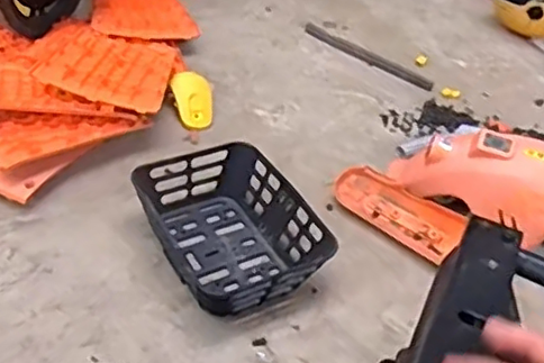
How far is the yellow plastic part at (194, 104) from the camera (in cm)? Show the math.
Edges: (187, 70), (200, 131)
Real size ≈ 14.5 cm
Size in the image = √((200 - 187)² + (131 - 70)²) = 62 px
Focal length ≈ 670 px
Depth = focal length × real size / size in the image = 670 × 14.5 / 62 = 156.7 cm
